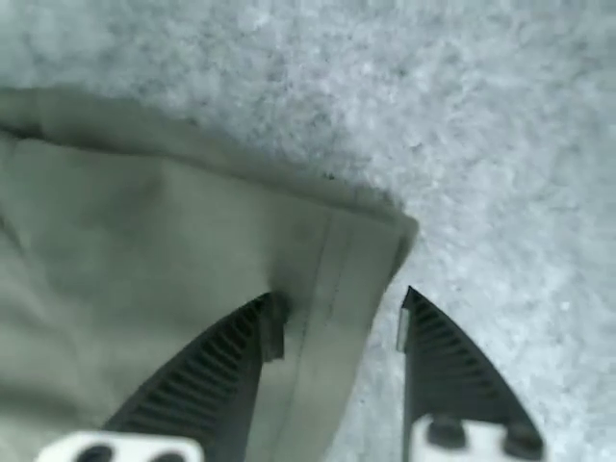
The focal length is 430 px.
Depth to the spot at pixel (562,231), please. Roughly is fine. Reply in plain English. About 13 cm.
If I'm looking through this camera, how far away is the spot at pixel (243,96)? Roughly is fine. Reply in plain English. That's 12 cm.
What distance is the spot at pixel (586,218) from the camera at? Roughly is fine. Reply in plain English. It's about 13 cm away.
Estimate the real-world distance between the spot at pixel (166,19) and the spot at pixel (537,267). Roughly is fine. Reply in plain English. I'd say 12 cm.
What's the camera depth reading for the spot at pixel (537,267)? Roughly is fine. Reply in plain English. I'd say 13 cm.
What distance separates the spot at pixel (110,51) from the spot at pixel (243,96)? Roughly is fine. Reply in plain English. Estimated: 4 cm.
